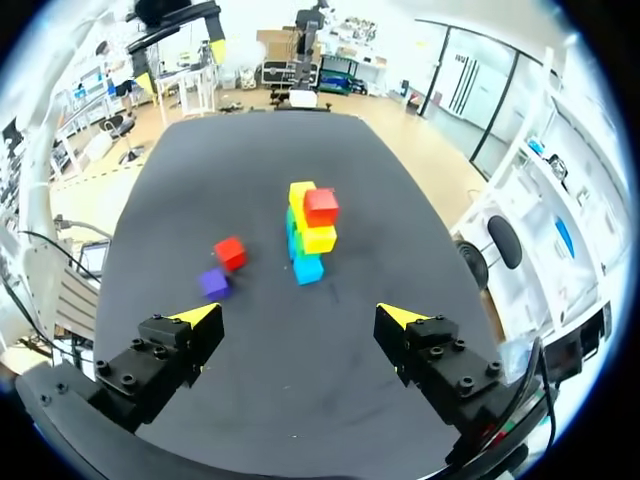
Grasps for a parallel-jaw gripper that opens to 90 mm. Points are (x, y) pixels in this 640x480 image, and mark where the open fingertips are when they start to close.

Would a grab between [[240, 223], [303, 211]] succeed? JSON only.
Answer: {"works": false, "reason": "finger_hits_object"}

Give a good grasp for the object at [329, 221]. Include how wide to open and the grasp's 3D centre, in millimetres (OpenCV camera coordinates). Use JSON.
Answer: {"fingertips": [[283, 210], [343, 209]], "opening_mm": 72, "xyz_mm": [9, -27, 245]}

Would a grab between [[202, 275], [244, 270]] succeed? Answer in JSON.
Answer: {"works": false, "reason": "slips"}

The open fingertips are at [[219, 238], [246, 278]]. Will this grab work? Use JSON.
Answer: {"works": true}

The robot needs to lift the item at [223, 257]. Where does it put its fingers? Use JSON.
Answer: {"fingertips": [[215, 265], [248, 249]]}

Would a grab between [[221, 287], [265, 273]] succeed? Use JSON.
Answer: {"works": false, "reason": "finger_hits_object"}

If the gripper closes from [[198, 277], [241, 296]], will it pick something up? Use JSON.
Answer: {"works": true}

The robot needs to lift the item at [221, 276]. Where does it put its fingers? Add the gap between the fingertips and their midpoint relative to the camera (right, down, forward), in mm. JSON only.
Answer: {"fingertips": [[200, 294], [235, 280]], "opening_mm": 52, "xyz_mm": [-116, 72, 253]}

